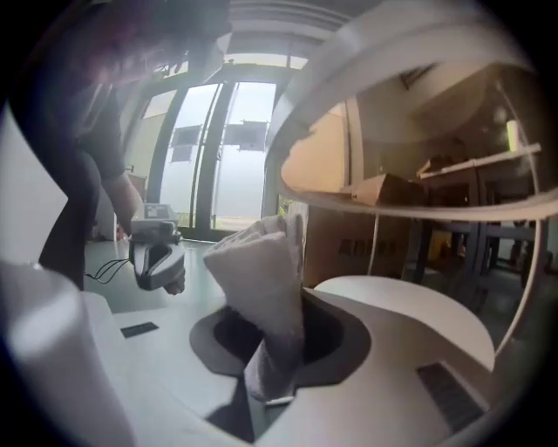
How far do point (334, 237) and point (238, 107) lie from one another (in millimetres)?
2031

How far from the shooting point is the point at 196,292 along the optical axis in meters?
0.534

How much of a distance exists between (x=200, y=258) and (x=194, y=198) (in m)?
0.845

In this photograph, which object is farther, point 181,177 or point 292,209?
point 181,177

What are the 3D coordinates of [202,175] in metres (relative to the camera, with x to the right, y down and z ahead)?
(-0.953, -0.570, 1.397)

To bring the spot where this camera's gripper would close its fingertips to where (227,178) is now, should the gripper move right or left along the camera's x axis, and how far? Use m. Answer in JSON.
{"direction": "left", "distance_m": 0.648}

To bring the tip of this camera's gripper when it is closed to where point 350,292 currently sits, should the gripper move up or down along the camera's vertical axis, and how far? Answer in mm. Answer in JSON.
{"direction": "down", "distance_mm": 150}

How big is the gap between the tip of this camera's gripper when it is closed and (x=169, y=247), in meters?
0.218

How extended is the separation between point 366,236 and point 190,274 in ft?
3.339

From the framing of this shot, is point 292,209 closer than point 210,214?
Yes

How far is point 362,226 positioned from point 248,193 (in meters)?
1.273

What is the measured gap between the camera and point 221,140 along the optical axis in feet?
4.655

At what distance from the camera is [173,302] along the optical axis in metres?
0.420

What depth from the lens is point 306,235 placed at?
55.3 centimetres

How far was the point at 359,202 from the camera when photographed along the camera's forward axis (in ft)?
1.961

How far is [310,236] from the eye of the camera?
0.555m

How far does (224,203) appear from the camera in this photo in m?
1.483

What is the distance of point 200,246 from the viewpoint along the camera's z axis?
1.244 metres

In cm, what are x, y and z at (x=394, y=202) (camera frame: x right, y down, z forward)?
(65.1, -11.1, 61.9)

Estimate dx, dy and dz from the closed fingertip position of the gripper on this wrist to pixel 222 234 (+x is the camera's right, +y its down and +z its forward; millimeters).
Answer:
(-693, 91, 1372)

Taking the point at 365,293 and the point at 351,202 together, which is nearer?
the point at 365,293

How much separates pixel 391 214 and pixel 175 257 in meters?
0.690

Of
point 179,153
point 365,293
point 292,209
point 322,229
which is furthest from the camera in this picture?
point 179,153

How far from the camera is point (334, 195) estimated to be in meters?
0.671

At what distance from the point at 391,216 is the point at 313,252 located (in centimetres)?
50.7

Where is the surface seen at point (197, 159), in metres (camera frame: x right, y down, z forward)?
(-1.046, -0.781, 1.378)

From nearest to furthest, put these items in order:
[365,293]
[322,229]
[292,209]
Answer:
[365,293] < [322,229] < [292,209]
